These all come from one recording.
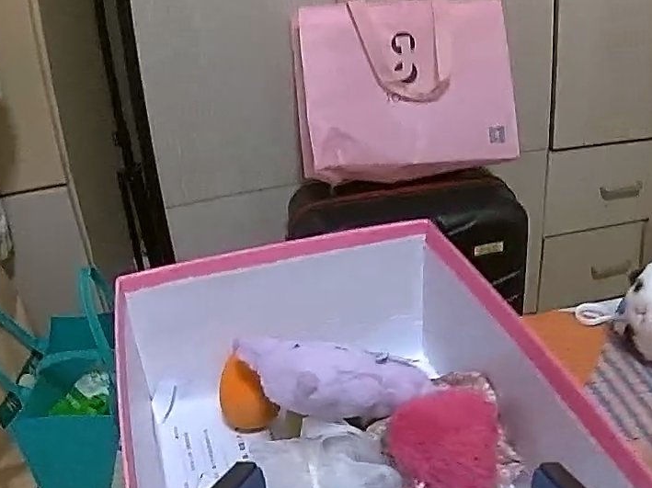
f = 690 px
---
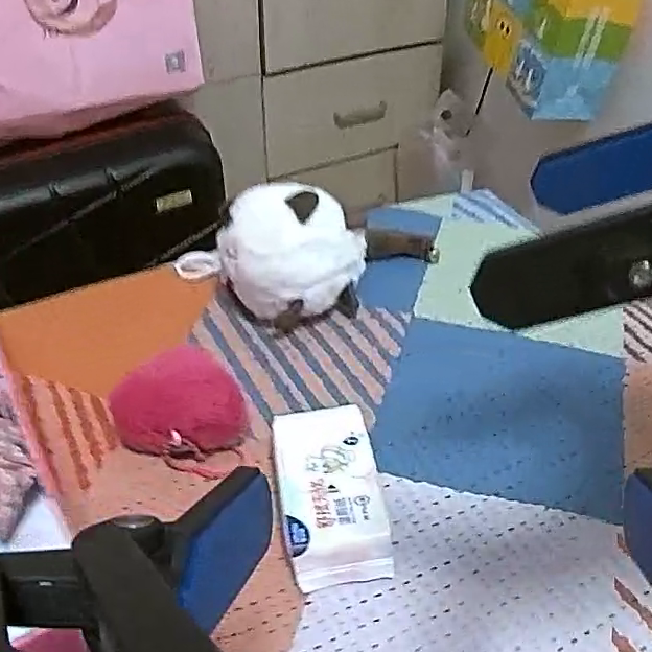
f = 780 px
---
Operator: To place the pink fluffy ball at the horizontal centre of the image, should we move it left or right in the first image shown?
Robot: Left
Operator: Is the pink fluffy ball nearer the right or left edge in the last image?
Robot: Left
